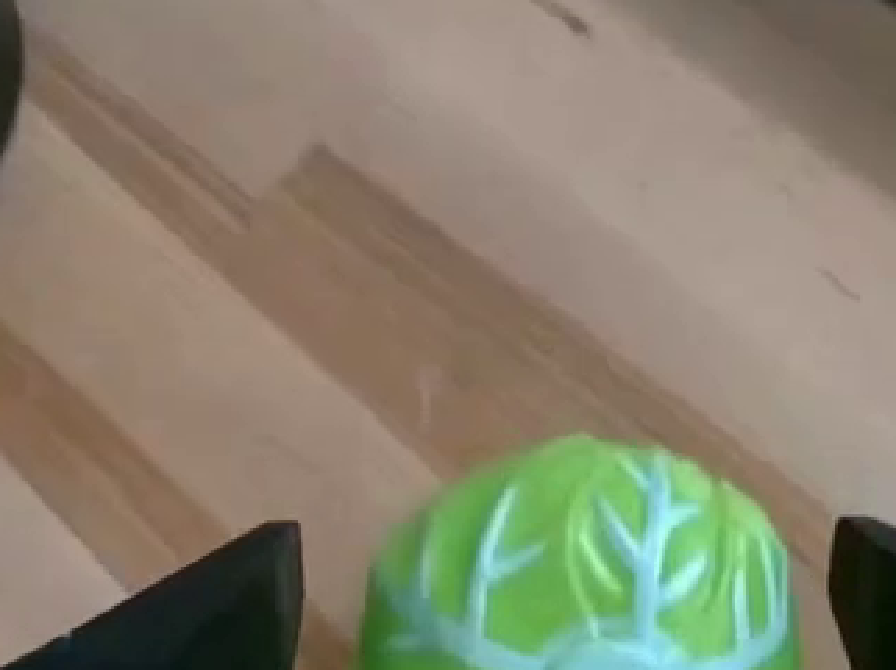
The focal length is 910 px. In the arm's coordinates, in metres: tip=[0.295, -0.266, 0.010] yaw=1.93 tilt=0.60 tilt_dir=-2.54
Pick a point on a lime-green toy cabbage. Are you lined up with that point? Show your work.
Lime-green toy cabbage: pixel (577, 657)
Where the gripper would land if lowered straight down: (580, 554)
Gap right in the image ~ 0.002 m
Gap up in the image ~ -0.010 m
Image right, in the arm's axes = (cos(yaw), sin(yaw)) = (cos(1.93), sin(1.93)) = (-0.352, 0.936)
Image up, in the arm's axes = (-sin(yaw), cos(yaw)) = (-0.936, -0.352)
Move = gap right * image right + gap up * image up = 0.002 * (-0.352, 0.936) + (-0.010) * (-0.936, -0.352) = (0.009, 0.005) m
New position = tip + move = (0.295, -0.266) + (0.009, 0.005) = (0.304, -0.261) m
Length of the move = sqrt(0.009**2 + 0.005**2) = 0.010 m
Lined up (within 0.02 m)? 0.010 < 0.02, so yes
